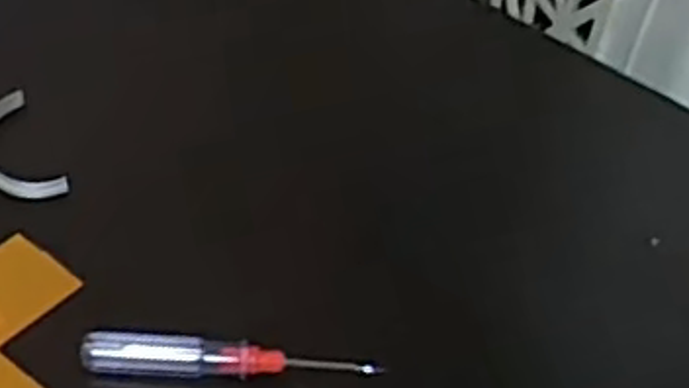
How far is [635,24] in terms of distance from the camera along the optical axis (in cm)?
78.9

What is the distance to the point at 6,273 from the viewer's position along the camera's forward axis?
489 mm

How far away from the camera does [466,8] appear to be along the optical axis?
2.360 feet

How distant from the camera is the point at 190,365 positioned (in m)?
0.46

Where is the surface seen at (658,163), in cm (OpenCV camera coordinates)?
(17.3, -1.7, 64.2)

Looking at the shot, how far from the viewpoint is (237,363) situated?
0.46m

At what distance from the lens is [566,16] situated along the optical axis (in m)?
0.86

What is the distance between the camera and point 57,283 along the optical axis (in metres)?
0.49

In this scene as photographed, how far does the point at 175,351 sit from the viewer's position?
1.507 ft

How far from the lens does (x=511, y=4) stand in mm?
930
